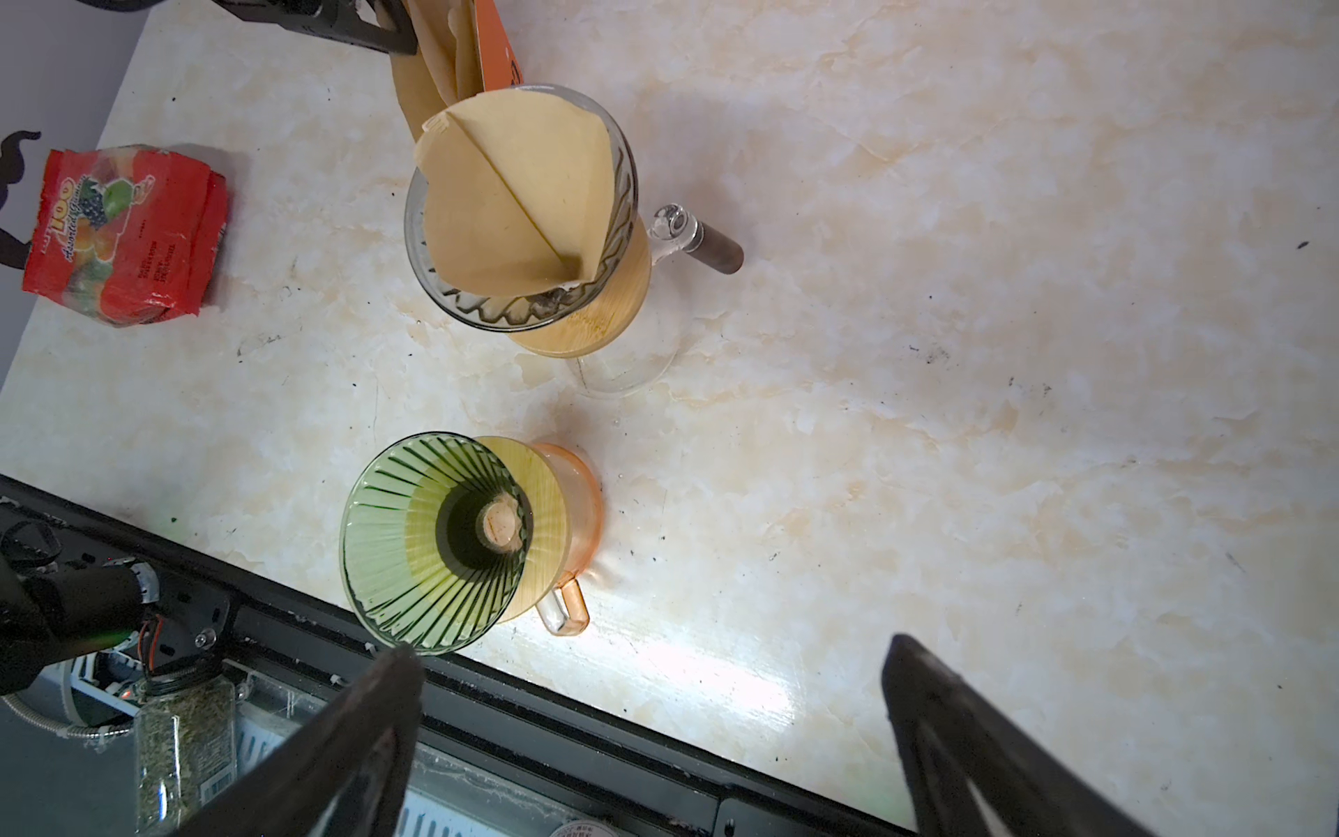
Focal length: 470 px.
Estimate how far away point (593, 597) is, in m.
0.355
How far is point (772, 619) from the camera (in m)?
0.334
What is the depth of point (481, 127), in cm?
21.5
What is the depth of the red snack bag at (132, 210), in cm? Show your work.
True size ≈ 15.3 cm
Opposite edges: (109, 323), (145, 147)
Size in the image = sqrt((145 - 109)^2 + (323 - 147)^2) = 180 px
Depth = focal length * true size / size in the image = 470 * 15.3 / 180 = 40.0 cm
